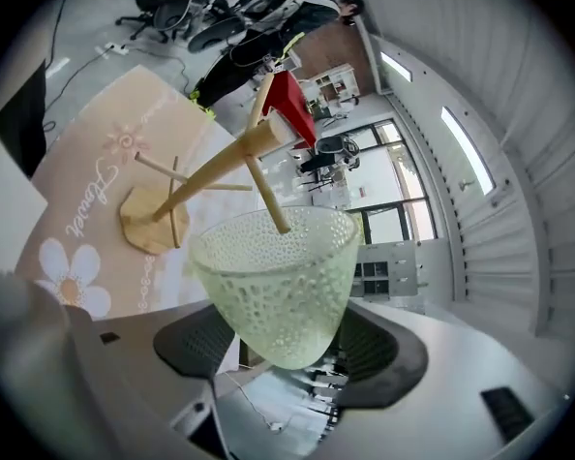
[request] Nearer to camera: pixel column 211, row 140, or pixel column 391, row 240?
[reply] pixel column 211, row 140
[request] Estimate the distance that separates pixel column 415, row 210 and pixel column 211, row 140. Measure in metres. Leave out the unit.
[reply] 3.74
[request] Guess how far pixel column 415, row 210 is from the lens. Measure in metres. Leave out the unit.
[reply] 2.57
